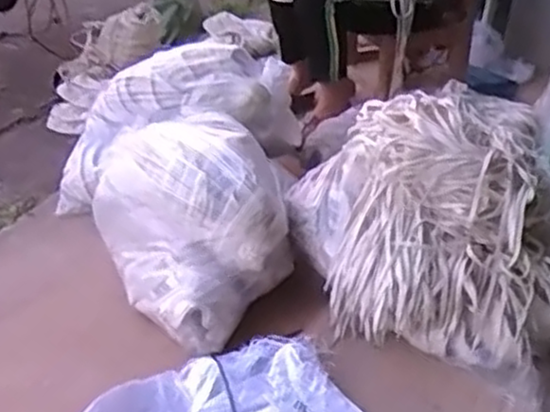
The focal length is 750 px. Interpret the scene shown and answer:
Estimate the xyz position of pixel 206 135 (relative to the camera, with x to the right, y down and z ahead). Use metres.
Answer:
(-0.132, -0.137, 1.462)

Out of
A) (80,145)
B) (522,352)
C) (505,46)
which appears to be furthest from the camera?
(505,46)

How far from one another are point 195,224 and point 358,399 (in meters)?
0.415

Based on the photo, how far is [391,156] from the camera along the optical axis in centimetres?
132.5

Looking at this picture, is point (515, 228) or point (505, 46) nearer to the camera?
point (515, 228)

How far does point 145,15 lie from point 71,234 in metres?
1.281

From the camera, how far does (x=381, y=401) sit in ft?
4.002

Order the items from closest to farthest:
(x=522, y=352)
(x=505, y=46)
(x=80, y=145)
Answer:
(x=522, y=352)
(x=80, y=145)
(x=505, y=46)

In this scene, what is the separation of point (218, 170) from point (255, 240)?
14.6 centimetres

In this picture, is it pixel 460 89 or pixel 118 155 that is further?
pixel 460 89

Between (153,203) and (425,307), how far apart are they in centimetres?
53.3

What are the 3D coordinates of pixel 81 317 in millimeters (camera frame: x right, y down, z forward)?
(-354, 204, 1382)

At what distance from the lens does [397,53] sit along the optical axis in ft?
6.894

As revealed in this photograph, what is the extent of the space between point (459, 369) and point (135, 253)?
0.636 meters

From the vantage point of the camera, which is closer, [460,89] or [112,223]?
[112,223]

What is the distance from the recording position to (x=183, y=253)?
1.339m

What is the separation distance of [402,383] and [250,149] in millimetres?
524

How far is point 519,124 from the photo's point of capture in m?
1.922

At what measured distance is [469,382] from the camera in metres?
1.226

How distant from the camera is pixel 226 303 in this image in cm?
131.0

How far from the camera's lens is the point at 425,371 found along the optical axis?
1254 mm

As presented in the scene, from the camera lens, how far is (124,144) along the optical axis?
1564mm

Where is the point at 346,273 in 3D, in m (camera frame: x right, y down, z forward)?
(0.123, 0.116, 1.290)
